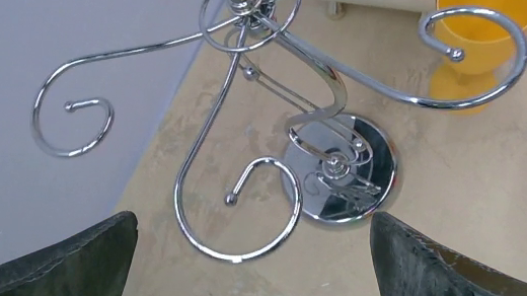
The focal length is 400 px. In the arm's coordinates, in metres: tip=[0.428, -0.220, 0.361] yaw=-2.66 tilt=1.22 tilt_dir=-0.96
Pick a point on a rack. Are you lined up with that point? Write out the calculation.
Rack: at (337, 165)
Where the gripper would land, going straight down: (365, 277)
Gap right in the picture ≈ -0.018 m
Gap up in the picture ≈ 0.127 m
Picture right, in the arm's axes = (cos(yaw), sin(yaw)) = (cos(-2.66), sin(-2.66)) = (-0.886, -0.463)
Picture up, in the arm's axes = (-sin(yaw), cos(yaw)) = (0.463, -0.886)
Move = gap right · picture right + gap up · picture up = -0.018 · (-0.886, -0.463) + 0.127 · (0.463, -0.886) = (0.075, -0.104) m
Goal = tip + move = (0.428, -0.220) + (0.075, -0.104) = (0.503, -0.324) m
Length of the move = √(0.075² + (-0.104)²) = 0.128 m
Lined up (within 0.02 m)? 0.128 ≥ 0.02, so no
